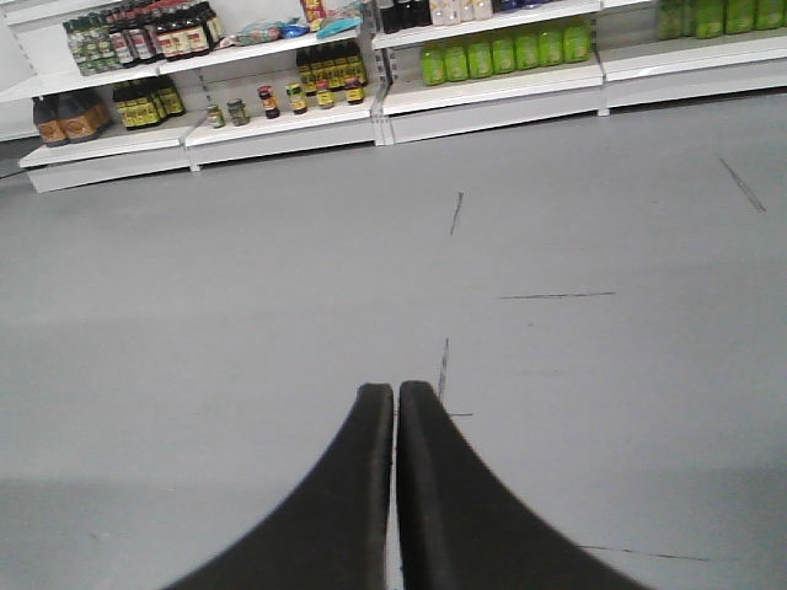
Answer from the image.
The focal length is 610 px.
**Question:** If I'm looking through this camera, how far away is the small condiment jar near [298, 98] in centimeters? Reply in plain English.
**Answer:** 271.2 centimetres, roughly.

